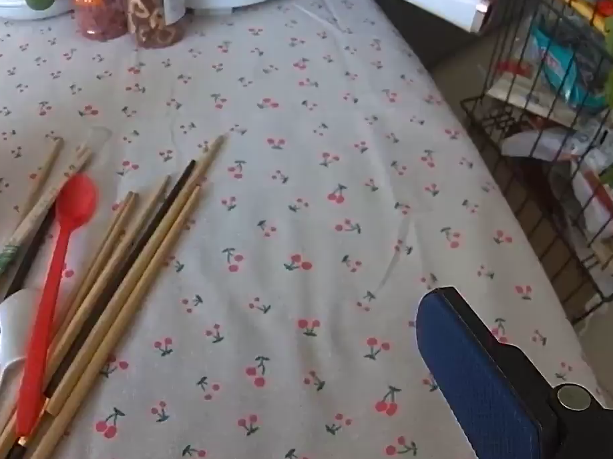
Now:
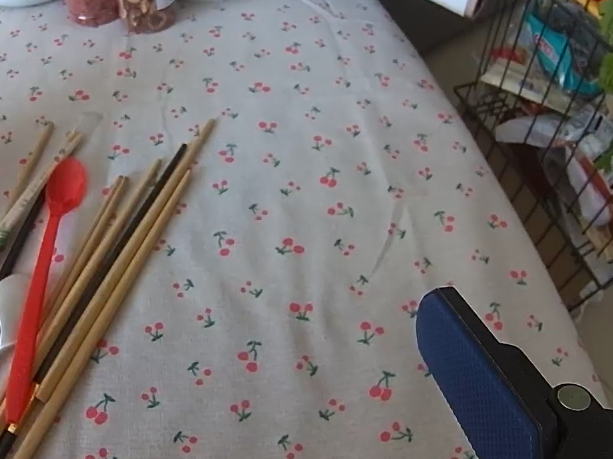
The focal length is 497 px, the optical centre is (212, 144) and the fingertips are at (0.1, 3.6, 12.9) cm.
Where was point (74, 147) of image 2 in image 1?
[84, 163]
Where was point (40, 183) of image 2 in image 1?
[50, 199]
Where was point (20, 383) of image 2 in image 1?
[30, 397]
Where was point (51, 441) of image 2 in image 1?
[61, 454]
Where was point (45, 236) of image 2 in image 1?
[55, 251]
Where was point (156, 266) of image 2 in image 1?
[165, 282]
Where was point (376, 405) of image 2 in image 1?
[382, 419]
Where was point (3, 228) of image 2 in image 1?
[13, 243]
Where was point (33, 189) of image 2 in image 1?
[42, 205]
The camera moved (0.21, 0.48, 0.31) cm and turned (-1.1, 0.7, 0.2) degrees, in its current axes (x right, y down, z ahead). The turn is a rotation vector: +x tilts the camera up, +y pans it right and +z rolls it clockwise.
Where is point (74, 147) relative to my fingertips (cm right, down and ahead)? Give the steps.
In image 1: (84, 163)
Lens distortion: small
With the camera's turn undone = (84, 163) rotated by (1.1, -0.7, -0.2) degrees = (78, 154)
Parallax in y = 154 − 147 = 7 px, too small to triangulate
Depth by eye ≈ 36.5 cm
Right of the camera ≈ -10.4 cm
Down from the camera ≈ 0.3 cm
Offset = (right, down, depth) − fingertips = (-10.4, 0.3, 36.5) − (0.1, 3.6, 12.9) = (-10.5, -3.3, 23.6) cm
If I closed now, would that point be between the fingertips? no
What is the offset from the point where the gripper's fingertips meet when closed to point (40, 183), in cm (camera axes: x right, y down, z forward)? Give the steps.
In image 1: (50, 199)
Lens distortion: small
With the camera's turn undone = (50, 199) rotated by (1.1, -0.7, -0.2) degrees = (44, 190)
Parallax in y = 190 − 183 = 7 px, too small to triangulate
Depth by eye ≈ 32.9 cm
Right of the camera ≈ -11.9 cm
Down from the camera ≈ 2.8 cm
Offset = (right, down, depth) − fingertips = (-11.9, 2.8, 32.9) − (0.1, 3.6, 12.9) = (-12.0, -0.8, 20.0) cm
If I closed now, would that point be between the fingertips? no
